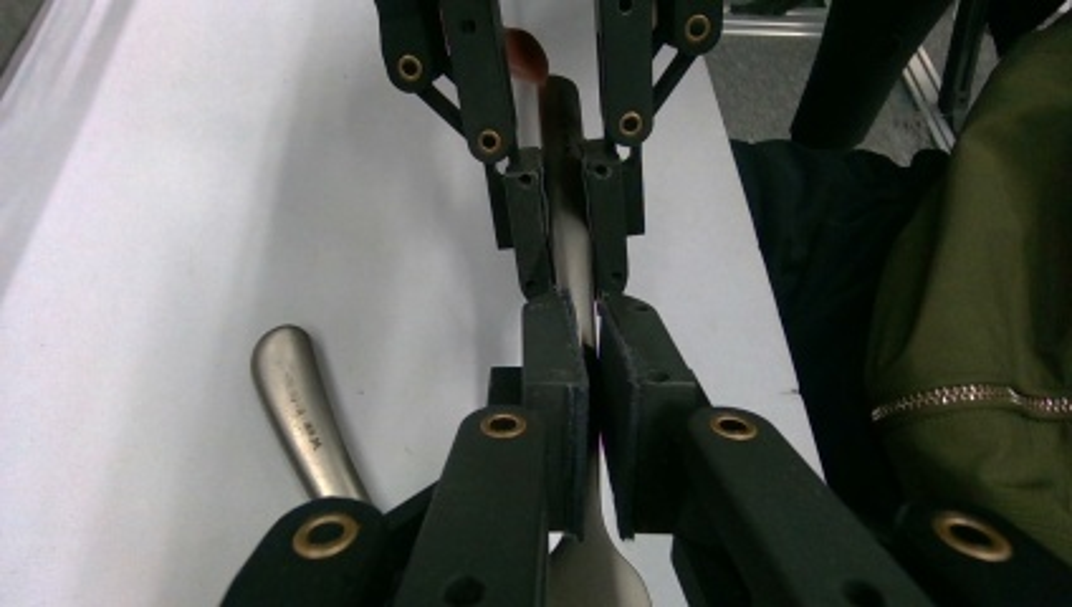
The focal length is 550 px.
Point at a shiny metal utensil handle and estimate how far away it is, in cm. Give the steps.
Pixel: (289, 380)
Edges: (278, 430), (330, 410)
Size in pixels = √((330 - 278)² + (430 - 410)²) = 56 px
True size ≈ 1.5 cm
Depth = focal length · true size / size in pixels = 550 · 1.5 / 56 = 14.7 cm
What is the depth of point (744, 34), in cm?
115.8
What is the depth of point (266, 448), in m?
0.151
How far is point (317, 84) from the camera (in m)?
0.211
